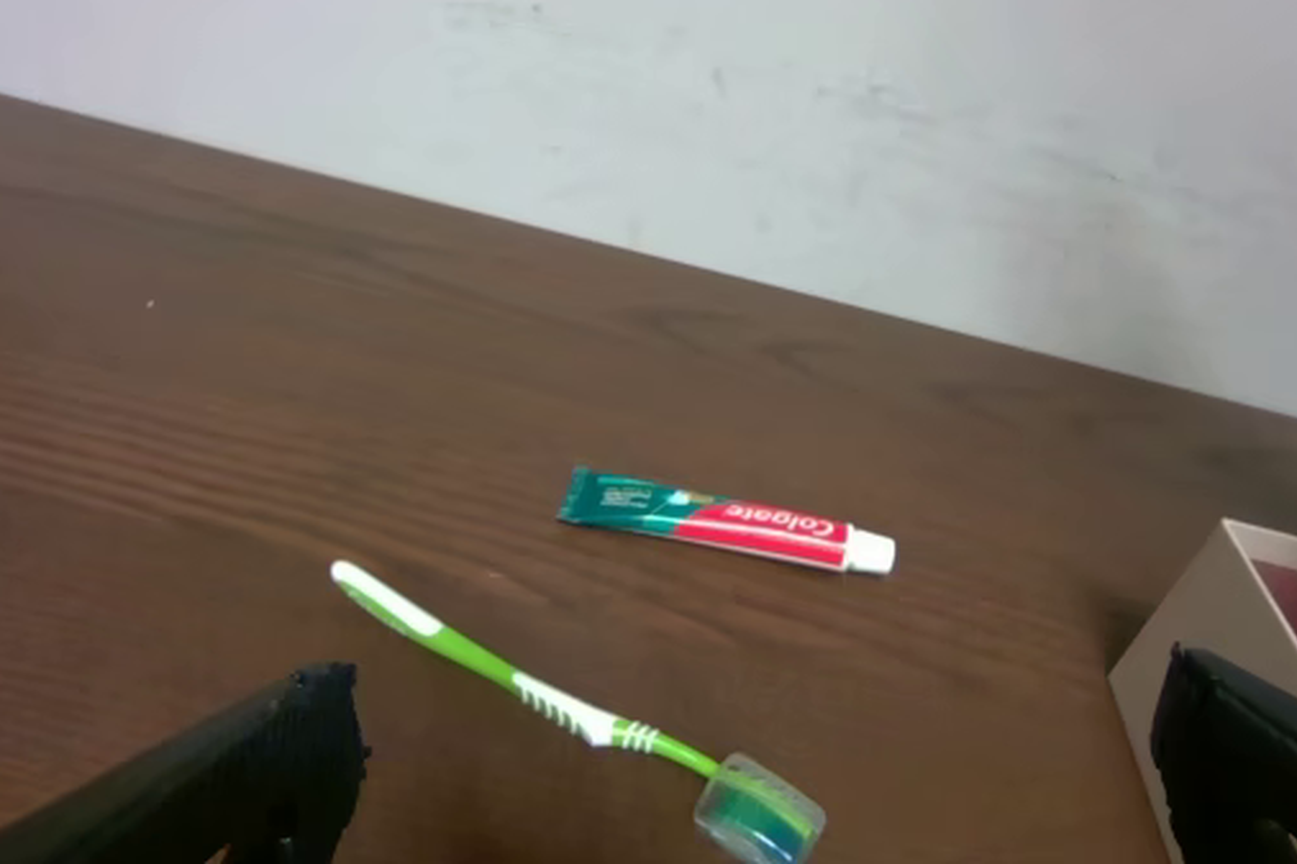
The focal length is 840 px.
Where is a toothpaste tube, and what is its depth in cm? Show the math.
Position in the image: (619, 503)
Edge pixels: (568, 493), (893, 558)
Size in the image = sqrt((893 - 568)**2 + (558 - 493)**2) = 331 px
Physical size ~ 14.5 cm
Depth = focal length * physical size / size in the image = 840 * 14.5 / 331 = 36.8 cm
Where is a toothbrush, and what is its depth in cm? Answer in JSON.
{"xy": [762, 816], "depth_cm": 25.2}
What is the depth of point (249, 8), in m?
0.54
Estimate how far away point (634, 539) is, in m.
0.36
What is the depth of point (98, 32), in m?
0.56
